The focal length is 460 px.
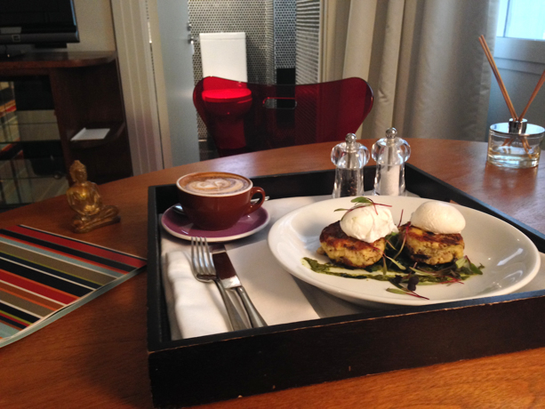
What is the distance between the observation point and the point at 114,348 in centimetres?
45

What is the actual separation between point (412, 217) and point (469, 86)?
1654 mm

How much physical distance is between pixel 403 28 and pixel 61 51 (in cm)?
153

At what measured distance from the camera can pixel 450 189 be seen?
732mm

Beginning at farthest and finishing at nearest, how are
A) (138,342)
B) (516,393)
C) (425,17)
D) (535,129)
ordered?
1. (425,17)
2. (535,129)
3. (138,342)
4. (516,393)

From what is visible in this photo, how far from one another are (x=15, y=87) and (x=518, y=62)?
2.07 m

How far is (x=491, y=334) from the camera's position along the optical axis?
1.36 feet

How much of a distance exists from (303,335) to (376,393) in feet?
0.27

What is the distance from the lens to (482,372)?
40cm

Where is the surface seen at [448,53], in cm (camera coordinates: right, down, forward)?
(74, -64, 195)

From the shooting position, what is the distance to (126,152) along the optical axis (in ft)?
7.13

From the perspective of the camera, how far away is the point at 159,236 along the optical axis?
65cm

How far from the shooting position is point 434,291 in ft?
1.60

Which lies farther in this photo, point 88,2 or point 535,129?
point 88,2

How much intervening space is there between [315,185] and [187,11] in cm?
293

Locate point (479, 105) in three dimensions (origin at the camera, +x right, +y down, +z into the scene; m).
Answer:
(0.89, -0.43, 1.98)

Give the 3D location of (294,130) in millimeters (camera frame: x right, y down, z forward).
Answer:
(73, -243, 1513)

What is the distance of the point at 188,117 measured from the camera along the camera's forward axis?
3.19m

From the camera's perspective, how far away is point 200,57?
4.46 m

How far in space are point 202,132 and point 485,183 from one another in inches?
160

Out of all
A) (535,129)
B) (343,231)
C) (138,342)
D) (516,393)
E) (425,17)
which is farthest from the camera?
(425,17)

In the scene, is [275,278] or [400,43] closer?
[275,278]

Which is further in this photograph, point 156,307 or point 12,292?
point 12,292
